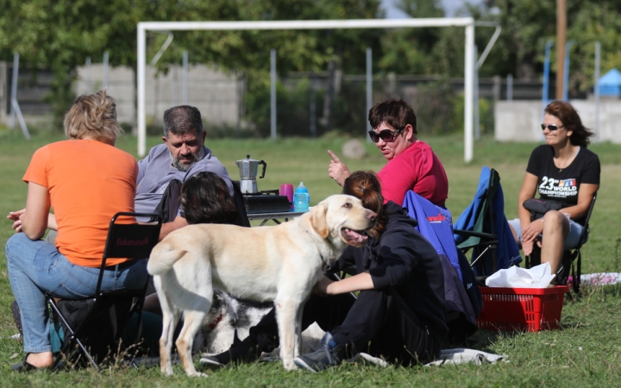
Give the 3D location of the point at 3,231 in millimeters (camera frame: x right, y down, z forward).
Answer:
(-3973, 485, 20109)

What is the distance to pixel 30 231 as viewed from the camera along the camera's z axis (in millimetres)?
8414

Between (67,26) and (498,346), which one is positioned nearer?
(498,346)

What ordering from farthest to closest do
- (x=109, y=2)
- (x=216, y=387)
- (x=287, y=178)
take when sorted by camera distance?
(x=109, y=2)
(x=287, y=178)
(x=216, y=387)

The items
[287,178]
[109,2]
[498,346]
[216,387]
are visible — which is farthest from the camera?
[109,2]

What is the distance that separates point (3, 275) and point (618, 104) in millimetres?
39740

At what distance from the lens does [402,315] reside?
8.68m

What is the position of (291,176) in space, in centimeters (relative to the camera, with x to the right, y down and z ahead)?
(-40, -39, 3394)

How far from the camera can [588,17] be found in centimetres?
7344

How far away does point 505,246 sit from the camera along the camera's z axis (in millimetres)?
12367

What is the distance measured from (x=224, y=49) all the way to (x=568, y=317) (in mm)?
40201

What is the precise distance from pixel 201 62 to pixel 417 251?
43.7m

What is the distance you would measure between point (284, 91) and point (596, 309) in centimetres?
4512

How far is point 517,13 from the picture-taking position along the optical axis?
7850 centimetres

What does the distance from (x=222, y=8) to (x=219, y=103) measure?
6.68m

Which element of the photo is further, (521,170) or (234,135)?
(234,135)

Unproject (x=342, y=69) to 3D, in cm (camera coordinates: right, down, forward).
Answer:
(165, -636, 7944)

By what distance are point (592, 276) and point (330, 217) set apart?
6.97 metres

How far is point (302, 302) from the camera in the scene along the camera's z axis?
837 cm

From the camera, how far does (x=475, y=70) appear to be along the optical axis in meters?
51.6

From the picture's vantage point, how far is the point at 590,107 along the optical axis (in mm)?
54000

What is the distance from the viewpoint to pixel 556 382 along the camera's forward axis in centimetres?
836

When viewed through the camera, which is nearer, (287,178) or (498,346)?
(498,346)
